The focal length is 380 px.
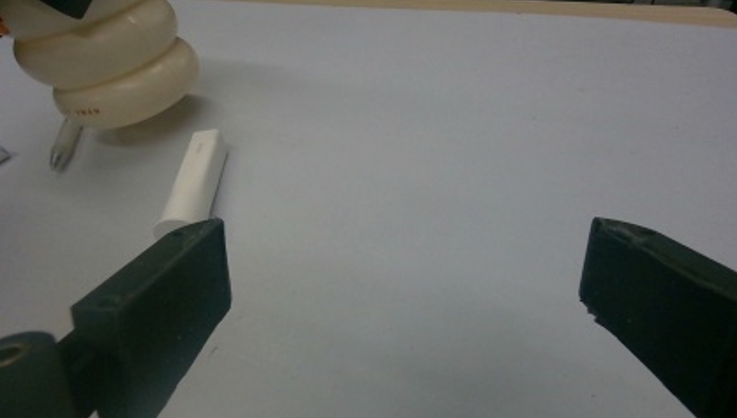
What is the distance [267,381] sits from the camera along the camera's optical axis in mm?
166

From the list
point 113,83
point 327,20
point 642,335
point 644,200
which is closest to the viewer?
point 642,335

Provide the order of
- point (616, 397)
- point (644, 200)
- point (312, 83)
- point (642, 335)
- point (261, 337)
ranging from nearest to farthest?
1. point (642, 335)
2. point (616, 397)
3. point (261, 337)
4. point (644, 200)
5. point (312, 83)

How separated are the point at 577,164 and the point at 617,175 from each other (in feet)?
0.073

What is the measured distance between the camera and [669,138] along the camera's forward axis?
0.238 metres

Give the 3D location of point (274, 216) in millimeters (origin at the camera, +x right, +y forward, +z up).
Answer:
(-57, 230, -4)

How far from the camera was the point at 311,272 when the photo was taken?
20.1cm

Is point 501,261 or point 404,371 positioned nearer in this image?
point 404,371

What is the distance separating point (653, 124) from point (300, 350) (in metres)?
0.258

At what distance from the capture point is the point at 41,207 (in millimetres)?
258

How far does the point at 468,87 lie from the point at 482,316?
0.626ft

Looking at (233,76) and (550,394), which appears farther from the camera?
(233,76)

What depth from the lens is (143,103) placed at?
0.242 meters

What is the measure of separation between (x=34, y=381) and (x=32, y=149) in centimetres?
35.2

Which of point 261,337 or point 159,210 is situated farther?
point 159,210

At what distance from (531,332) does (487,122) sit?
0.152 meters

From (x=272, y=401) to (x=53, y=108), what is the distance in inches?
14.00

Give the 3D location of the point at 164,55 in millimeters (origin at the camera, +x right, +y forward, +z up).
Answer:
(-130, 242, 98)

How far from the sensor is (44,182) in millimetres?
275

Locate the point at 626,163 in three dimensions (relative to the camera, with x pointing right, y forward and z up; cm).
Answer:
(15.5, 22.9, 2.8)

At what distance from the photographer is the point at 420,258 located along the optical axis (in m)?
0.200

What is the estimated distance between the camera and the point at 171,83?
249 mm

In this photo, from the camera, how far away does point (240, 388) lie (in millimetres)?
165
